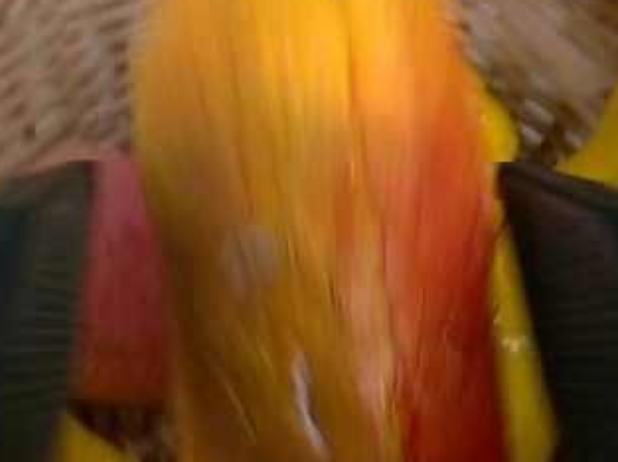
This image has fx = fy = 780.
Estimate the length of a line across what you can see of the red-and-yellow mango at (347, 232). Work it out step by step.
True size ≈ 4.1 cm
Edges: (165, 257), (497, 213)
Size in pixels = √((497 - 165)² + (257 - 213)²) = 335 px
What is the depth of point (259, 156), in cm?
8.7
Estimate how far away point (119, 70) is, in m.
0.206
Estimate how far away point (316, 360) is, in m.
0.082
